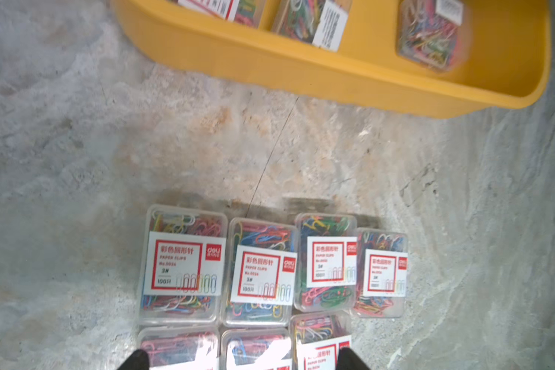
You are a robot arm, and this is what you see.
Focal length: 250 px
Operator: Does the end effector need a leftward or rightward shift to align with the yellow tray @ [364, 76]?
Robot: Right
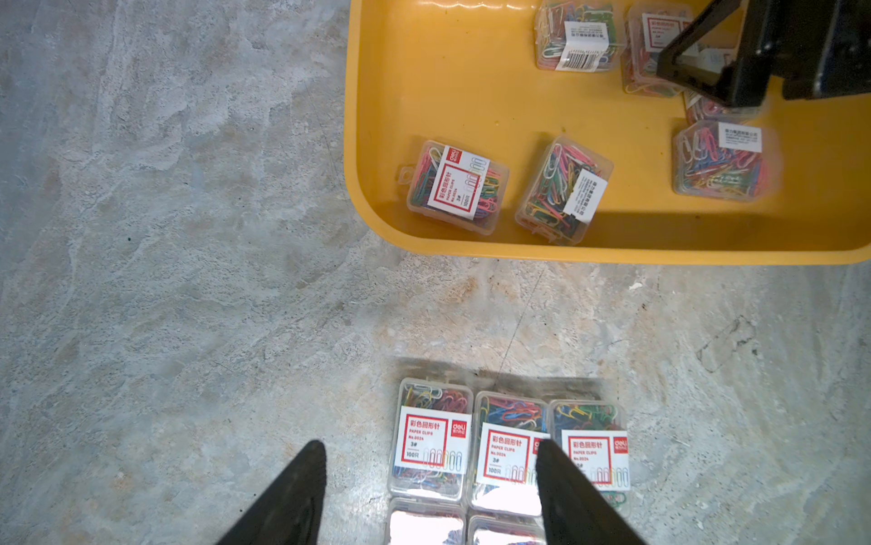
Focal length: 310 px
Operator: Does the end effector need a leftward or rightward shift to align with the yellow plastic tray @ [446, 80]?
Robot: Right
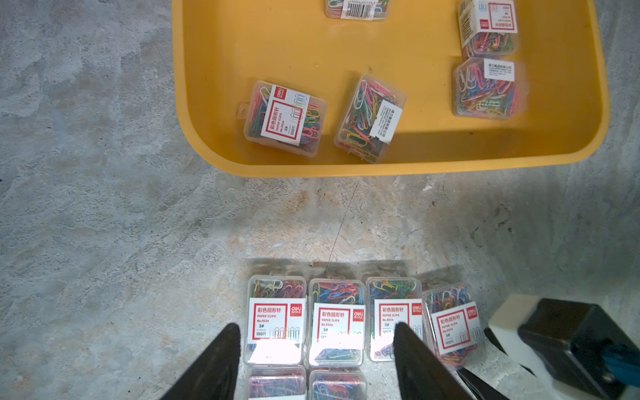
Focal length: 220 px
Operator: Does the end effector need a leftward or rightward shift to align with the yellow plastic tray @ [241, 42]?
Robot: Left
